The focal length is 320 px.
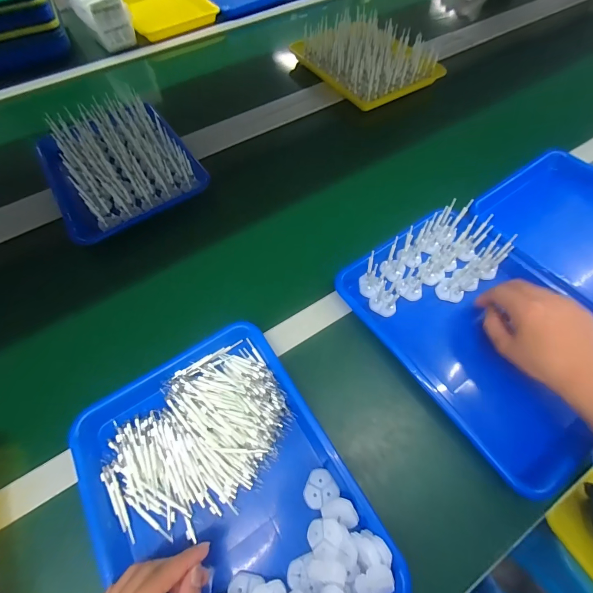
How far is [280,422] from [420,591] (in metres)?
0.208

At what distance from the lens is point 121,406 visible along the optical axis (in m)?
0.399

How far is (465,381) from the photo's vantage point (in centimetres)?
41.3

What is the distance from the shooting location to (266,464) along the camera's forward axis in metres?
0.373

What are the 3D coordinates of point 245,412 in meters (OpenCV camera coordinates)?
(-0.060, 0.134, 0.385)

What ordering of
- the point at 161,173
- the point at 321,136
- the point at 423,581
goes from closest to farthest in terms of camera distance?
the point at 423,581 < the point at 161,173 < the point at 321,136

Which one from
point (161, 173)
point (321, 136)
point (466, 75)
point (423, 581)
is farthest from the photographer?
point (466, 75)

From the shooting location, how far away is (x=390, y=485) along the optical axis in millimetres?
379

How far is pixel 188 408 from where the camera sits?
1.256 feet

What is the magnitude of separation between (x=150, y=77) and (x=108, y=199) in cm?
64.7

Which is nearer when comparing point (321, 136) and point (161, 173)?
point (161, 173)

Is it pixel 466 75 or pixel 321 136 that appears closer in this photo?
pixel 321 136

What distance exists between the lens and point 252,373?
402 millimetres

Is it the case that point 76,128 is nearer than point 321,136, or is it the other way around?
point 76,128

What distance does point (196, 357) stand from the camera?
429 millimetres

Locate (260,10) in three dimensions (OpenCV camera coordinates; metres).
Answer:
(-0.116, -0.918, 0.968)

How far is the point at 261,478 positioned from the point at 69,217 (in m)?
0.505

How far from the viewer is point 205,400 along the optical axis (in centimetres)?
38.7

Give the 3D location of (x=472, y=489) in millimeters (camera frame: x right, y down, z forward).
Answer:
(196, 214, 375)

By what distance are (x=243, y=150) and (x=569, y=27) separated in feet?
5.058

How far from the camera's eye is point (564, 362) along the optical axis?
0.343 metres

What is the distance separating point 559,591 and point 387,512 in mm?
427

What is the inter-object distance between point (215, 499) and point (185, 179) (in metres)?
0.493
